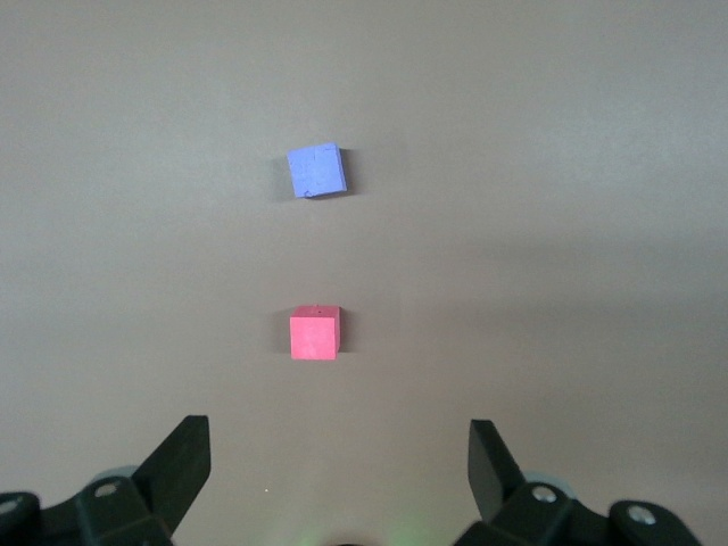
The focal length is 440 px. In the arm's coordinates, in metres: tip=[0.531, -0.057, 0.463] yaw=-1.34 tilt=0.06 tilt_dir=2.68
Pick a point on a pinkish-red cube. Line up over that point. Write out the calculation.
Pinkish-red cube: at (314, 323)
Going straight down, the gripper lands at: (374, 276)
Gap right in the image ≈ -0.079 m
Gap up in the image ≈ -0.054 m
Image right, in the arm's axes = (cos(yaw), sin(yaw)) = (cos(-1.34), sin(-1.34)) = (0.229, -0.973)
Image up, in the arm's axes = (-sin(yaw), cos(yaw)) = (0.973, 0.229)
Move = gap right × image right + gap up × image up = -0.079 × (0.229, -0.973) + (-0.054) × (0.973, 0.229) = (-0.071, 0.065) m
New position = tip + move = (0.531, -0.057) + (-0.071, 0.065) = (0.460, 0.008) m
Distance to move = √((-0.071)² + 0.065²) = 0.096 m
Lined up already (within 0.02 m)? 0.096 ≥ 0.02, so no
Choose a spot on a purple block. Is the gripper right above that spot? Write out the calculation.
Purple block: at (316, 170)
Going straight down, the gripper lands at: (374, 276)
Gap right in the image ≈ -0.066 m
Gap up in the image ≈ 0.143 m
Image right, in the arm's axes = (cos(yaw), sin(yaw)) = (cos(-1.34), sin(-1.34)) = (0.229, -0.973)
Image up, in the arm's axes = (-sin(yaw), cos(yaw)) = (0.973, 0.229)
Move = gap right × image right + gap up × image up = -0.066 × (0.229, -0.973) + 0.143 × (0.973, 0.229) = (0.124, 0.097) m
New position = tip + move = (0.531, -0.057) + (0.124, 0.097) = (0.655, 0.040) m
Distance to move = √(0.124² + 0.097²) = 0.157 m
Lined up (within 0.02 m)? 0.157 ≥ 0.02, so no
